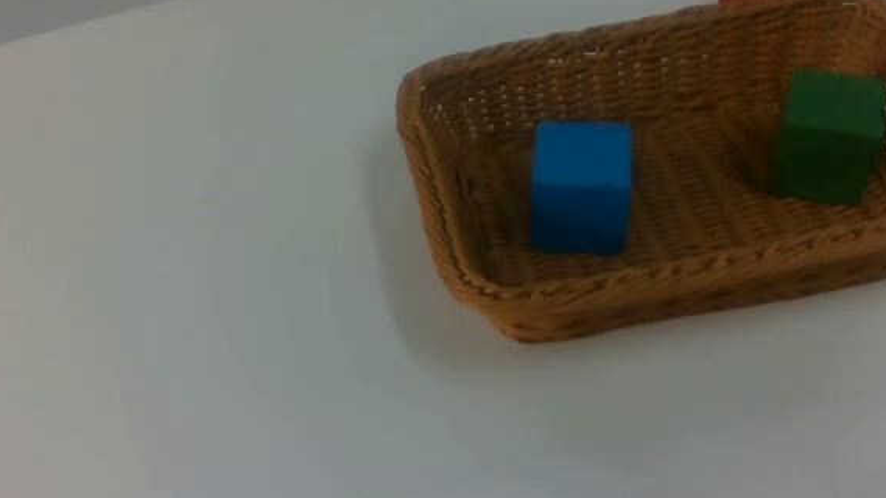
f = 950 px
need width of the blue cube at (583, 165)
Report lengths in millimetres. -> 49 millimetres
What's your best estimate of how long the blue cube at (583, 165) is? Report lengths in millimetres. -> Best guess, 68 millimetres.
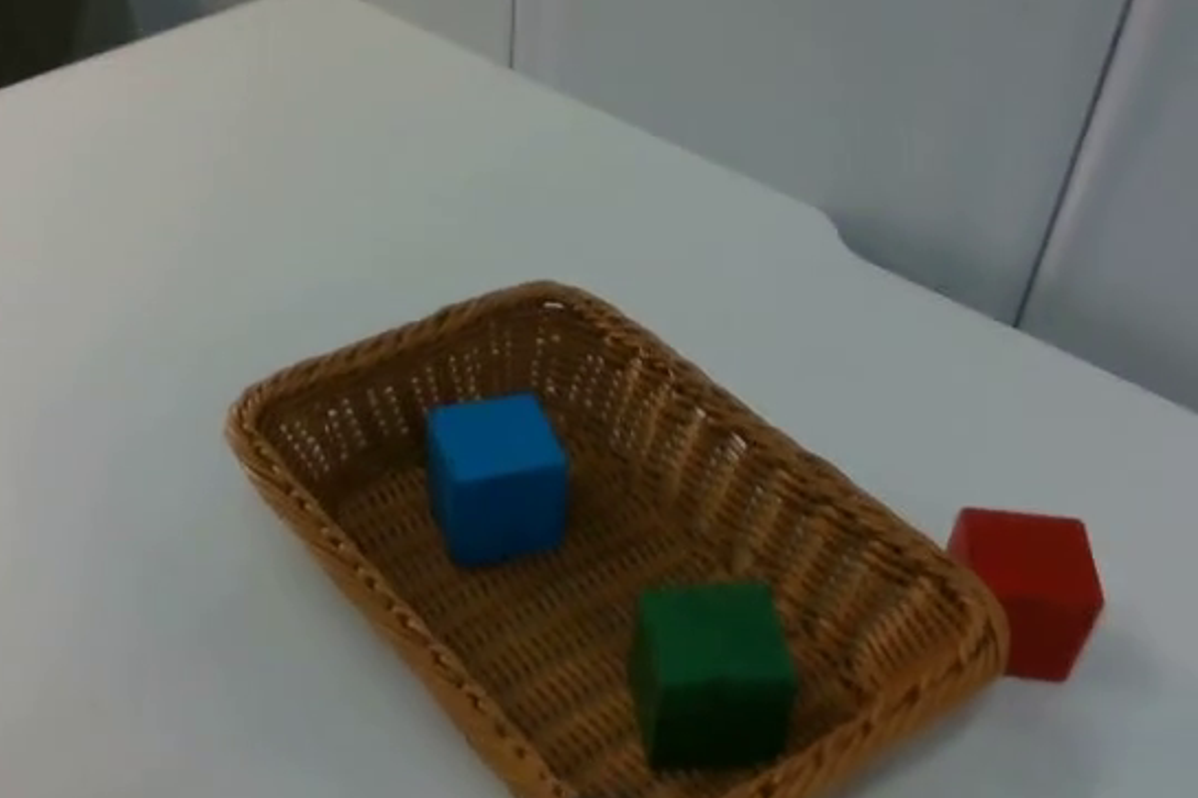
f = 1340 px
need width of the green cube at (711, 669)
Report lengths in millimetres. -> 61 millimetres
